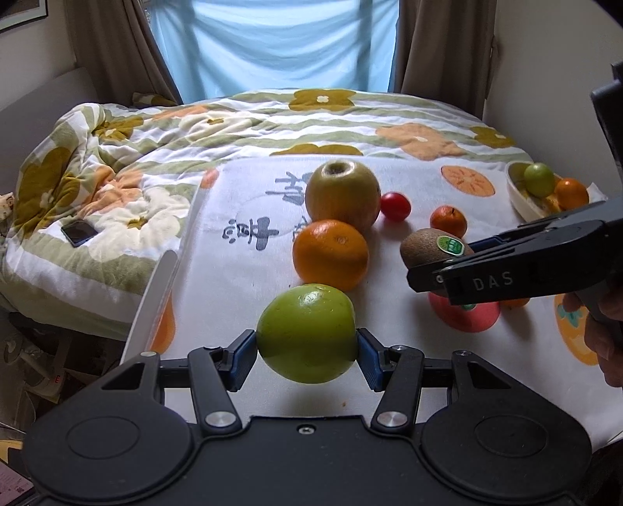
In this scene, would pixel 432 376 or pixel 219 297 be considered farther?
pixel 219 297

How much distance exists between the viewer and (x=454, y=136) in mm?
881

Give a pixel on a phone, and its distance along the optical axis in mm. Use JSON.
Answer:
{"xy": [79, 232], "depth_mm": 579}

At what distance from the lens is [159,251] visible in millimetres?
516

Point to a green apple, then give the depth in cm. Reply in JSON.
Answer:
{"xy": [307, 333], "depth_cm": 12.5}

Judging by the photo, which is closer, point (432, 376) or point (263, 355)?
point (432, 376)

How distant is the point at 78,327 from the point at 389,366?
0.716m

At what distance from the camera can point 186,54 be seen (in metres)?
1.158

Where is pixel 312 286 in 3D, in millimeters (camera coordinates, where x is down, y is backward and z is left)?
(8, -143, -3)

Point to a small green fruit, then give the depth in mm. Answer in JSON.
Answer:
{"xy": [538, 179], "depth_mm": 303}

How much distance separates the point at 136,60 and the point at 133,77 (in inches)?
4.80

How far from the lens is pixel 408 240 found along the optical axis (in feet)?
0.692

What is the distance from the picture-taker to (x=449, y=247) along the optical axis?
18.7cm

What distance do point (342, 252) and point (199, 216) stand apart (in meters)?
0.170

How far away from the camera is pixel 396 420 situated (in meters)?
0.060

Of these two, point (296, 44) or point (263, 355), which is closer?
point (263, 355)

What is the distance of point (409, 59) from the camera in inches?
44.15

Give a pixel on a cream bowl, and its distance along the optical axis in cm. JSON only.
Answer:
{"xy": [524, 202], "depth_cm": 27.0}

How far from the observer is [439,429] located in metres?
0.055

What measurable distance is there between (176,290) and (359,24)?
5.339 feet

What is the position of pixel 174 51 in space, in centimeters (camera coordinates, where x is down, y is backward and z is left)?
(-119.5, -113.1, 72.3)
